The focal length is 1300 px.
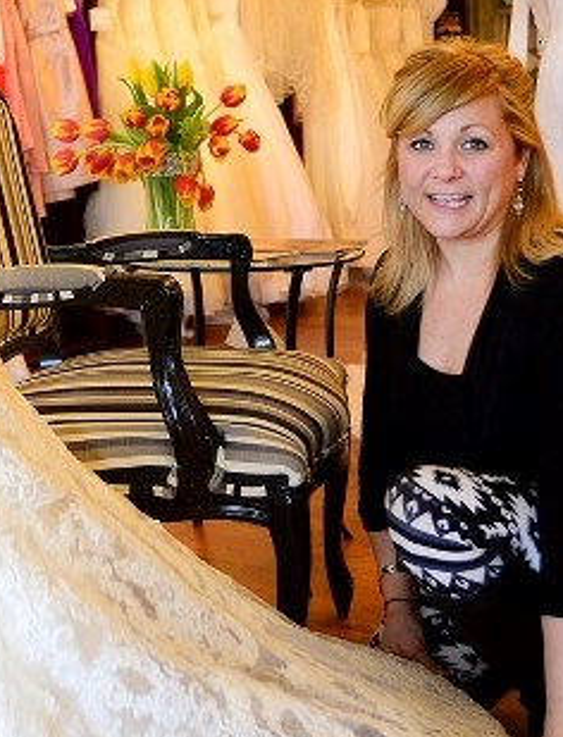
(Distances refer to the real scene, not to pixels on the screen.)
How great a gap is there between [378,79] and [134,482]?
17.4 feet

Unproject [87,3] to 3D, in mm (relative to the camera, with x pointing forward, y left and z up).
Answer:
(4967, 754, 1418)

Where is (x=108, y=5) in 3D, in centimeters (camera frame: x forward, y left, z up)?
(511, 69, 145)

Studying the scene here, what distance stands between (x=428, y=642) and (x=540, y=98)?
220 cm

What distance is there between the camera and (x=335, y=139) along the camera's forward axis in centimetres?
653

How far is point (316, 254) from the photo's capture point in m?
2.84

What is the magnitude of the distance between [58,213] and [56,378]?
318 centimetres

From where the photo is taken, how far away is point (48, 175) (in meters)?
4.72

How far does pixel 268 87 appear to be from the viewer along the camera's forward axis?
19.4 ft

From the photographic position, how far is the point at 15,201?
2.42 meters

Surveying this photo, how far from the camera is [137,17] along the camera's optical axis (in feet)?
16.8

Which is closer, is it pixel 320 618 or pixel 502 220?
pixel 502 220

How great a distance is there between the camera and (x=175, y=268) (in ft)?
9.16

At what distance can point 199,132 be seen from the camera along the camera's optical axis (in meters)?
3.07

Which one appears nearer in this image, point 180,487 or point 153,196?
point 180,487

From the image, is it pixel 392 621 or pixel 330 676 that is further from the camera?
pixel 392 621

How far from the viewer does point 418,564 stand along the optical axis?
166cm

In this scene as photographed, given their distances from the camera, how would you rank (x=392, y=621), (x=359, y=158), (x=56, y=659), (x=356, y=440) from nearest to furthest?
(x=56, y=659) < (x=392, y=621) < (x=356, y=440) < (x=359, y=158)

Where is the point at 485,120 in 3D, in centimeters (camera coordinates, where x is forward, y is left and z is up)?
(161, -25, 31)

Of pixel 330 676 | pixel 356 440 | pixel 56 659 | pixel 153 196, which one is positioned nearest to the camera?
pixel 56 659

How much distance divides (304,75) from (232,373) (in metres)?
4.28

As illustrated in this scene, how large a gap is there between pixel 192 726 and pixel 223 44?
464 cm

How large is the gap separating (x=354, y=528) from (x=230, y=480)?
47.0 inches
